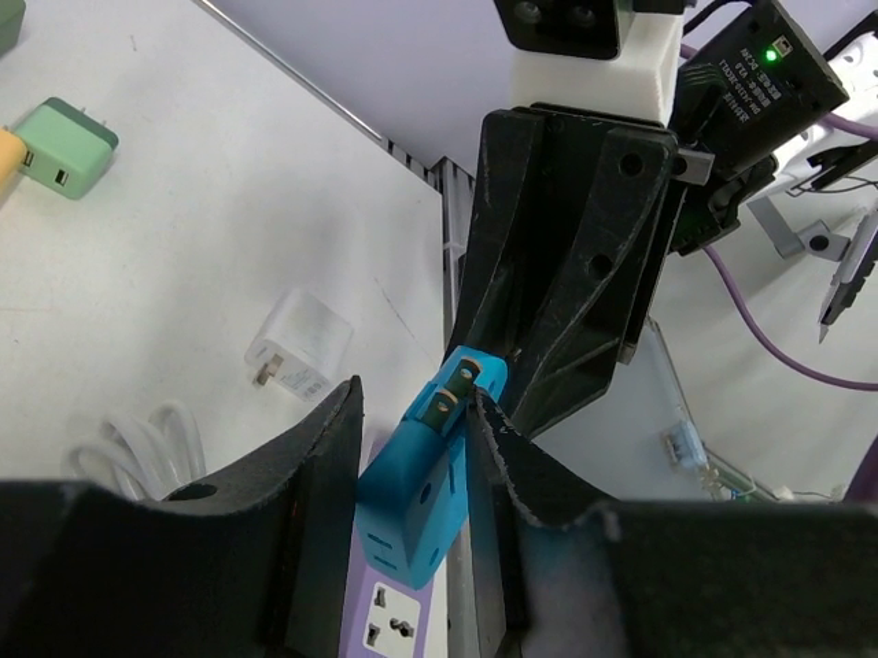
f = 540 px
Query: Would tapping the white plug near 297,350 from the right move it closer to the middle of the image?
[A] no
[B] yes
Result: [A]
Query: Discarding the one that sits lower in the picture, which of the white plug near 297,350 or the blue plug near 413,510 is kept?
[A] the white plug
[B] the blue plug
Result: [A]
Query: In standard image coordinates, is the x value of the white plug near 297,350 greater than half the image width?
[A] yes
[B] no
Result: [B]
Query: In a depth map from this camera where larger values mean farther, would the blue plug near 413,510 have a smaller value than the purple power strip?
[A] yes
[B] no
Result: [A]
Query: If a radar at the camera scanned the scene, which of the blue plug near 413,510 or the purple power strip would give the longer echo delay?
[A] the blue plug
[B] the purple power strip
Result: [B]
